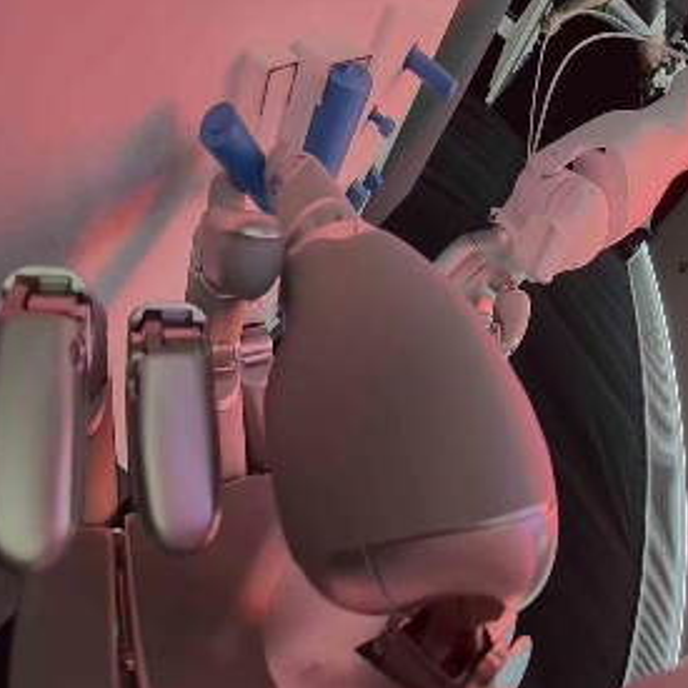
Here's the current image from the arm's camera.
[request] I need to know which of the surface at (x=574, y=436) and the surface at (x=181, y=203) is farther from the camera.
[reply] The surface at (x=574, y=436).
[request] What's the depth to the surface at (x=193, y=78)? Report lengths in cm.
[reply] 9.2 cm.
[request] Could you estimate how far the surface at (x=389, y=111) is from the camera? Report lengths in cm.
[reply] 26.6 cm.
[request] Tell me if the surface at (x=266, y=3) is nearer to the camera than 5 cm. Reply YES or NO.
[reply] NO.
